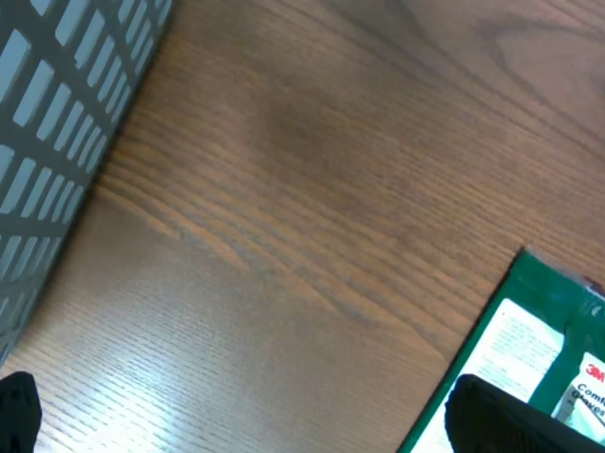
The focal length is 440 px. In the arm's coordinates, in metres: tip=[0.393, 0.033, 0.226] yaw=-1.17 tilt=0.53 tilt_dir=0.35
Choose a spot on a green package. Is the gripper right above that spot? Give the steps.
Green package: at (562, 348)
Going straight down, the gripper lands at: (226, 312)
Error right in the image ≈ 0.250 m
Error up in the image ≈ -0.023 m
Image right, in the arm's axes = (cos(yaw), sin(yaw)) = (cos(-1.17), sin(-1.17)) = (0.390, -0.921)
Image up, in the arm's axes = (-sin(yaw), cos(yaw)) = (0.921, 0.390)
Move = error right * image right + error up * image up = 0.250 * (0.390, -0.921) + (-0.023) * (0.921, 0.390) = (0.076, -0.239) m
Target = tip + move = (0.393, 0.033) + (0.076, -0.239) = (0.469, -0.206) m
Distance to move = sqrt(0.076^2 + (-0.239)^2) = 0.251 m
Lined up (within 0.02 m)? 0.251 >= 0.02, so no
